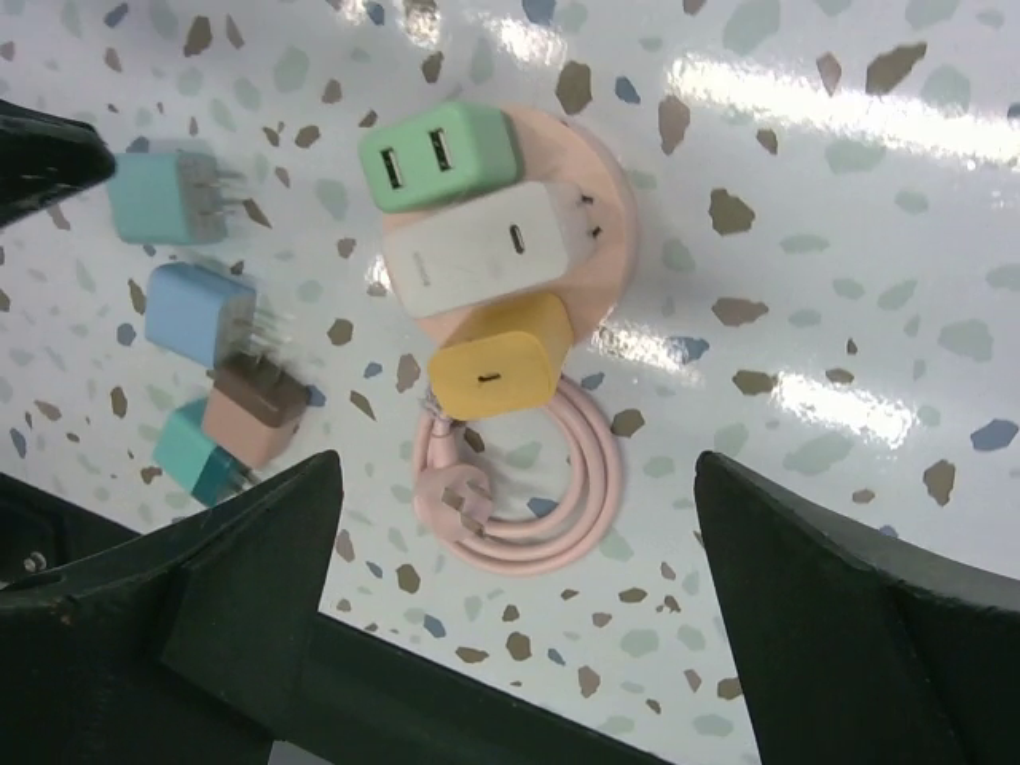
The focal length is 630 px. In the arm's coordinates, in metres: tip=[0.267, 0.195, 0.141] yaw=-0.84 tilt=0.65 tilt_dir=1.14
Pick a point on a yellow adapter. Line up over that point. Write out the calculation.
Yellow adapter: pixel (498, 365)
Where the gripper would land: (610, 349)
Error right in the picture ≈ -0.025 m
Error up in the picture ≈ 0.009 m, ignoring height (the point only appears below the landing spot because of the viewpoint)
Picture right, in the arm's axes = (cos(yaw), sin(yaw)) = (cos(-0.84), sin(-0.84)) = (0.667, -0.745)
Picture up, in the arm's axes = (-sin(yaw), cos(yaw)) = (0.745, 0.667)
Move = error right * picture right + error up * picture up = -0.025 * (0.667, -0.745) + 0.009 * (0.745, 0.667) = (-0.010, 0.025) m
New position = tip + move = (0.267, 0.195) + (-0.010, 0.025) = (0.257, 0.220) m
Distance to move = sqrt((-0.010)^2 + 0.025^2) = 0.027 m
Lined up before the move (within 0.02 m)? 0.027 >= 0.02, so no
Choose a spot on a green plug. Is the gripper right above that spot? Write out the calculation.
Green plug: pixel (451, 152)
Where the gripper would land: (610, 349)
Error right in the picture ≈ -0.038 m
Error up in the picture ≈ 0.076 m
Picture right, in the arm's axes = (cos(yaw), sin(yaw)) = (cos(-0.84), sin(-0.84)) = (0.667, -0.745)
Picture up, in the arm's axes = (-sin(yaw), cos(yaw)) = (0.745, 0.667)
Move = error right * picture right + error up * picture up = -0.038 * (0.667, -0.745) + 0.076 * (0.745, 0.667) = (0.031, 0.079) m
New position = tip + move = (0.267, 0.195) + (0.031, 0.079) = (0.298, 0.274) m
Distance to move = sqrt(0.031^2 + 0.079^2) = 0.085 m
Lined up (within 0.02 m)? 0.085 >= 0.02, so no
